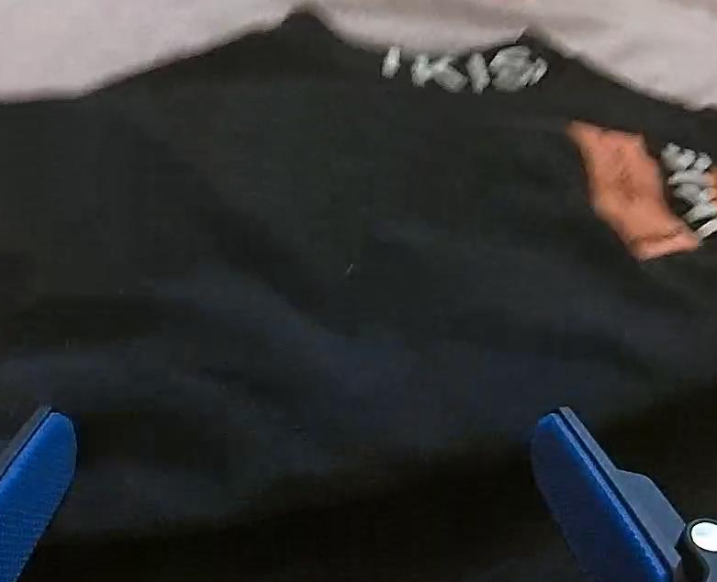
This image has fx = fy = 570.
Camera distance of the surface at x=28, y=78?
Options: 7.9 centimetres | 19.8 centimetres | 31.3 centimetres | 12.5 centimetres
19.8 centimetres

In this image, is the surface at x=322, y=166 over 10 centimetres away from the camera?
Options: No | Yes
Yes

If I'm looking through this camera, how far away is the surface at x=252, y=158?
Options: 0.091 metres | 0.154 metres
0.154 metres

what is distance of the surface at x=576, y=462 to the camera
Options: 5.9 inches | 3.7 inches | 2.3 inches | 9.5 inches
3.7 inches

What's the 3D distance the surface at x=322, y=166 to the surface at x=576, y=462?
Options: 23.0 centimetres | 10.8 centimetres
10.8 centimetres

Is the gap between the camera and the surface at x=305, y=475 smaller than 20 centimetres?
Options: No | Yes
Yes

